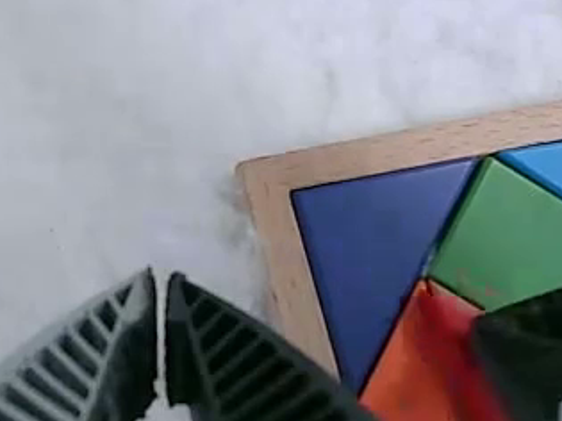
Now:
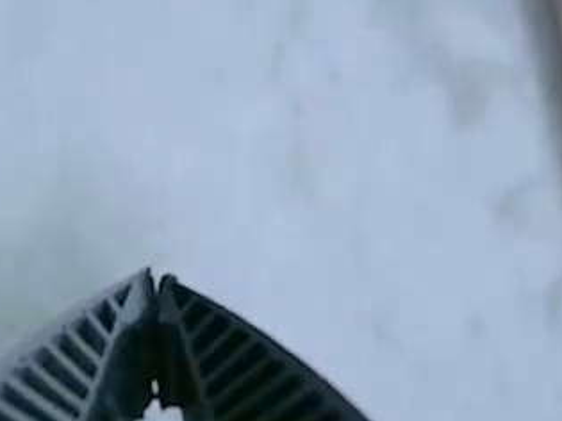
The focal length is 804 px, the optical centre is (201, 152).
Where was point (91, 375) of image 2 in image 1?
on the gripper
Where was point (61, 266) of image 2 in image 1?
out of view
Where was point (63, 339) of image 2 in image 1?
on the gripper
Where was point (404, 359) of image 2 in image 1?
out of view
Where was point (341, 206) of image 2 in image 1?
out of view
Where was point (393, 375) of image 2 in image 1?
out of view
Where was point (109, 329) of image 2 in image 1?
on the gripper
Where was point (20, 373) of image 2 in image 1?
on the gripper
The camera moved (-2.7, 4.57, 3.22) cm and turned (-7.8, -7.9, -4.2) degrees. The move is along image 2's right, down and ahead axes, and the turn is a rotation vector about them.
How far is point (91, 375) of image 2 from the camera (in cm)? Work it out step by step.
In image 1: it moves with the camera, so can't triangulate
Depth by eye ≈ 10.7 cm
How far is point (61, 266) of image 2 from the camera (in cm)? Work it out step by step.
In image 1: out of view, so can't triangulate
Depth by eye ≈ 14.1 cm
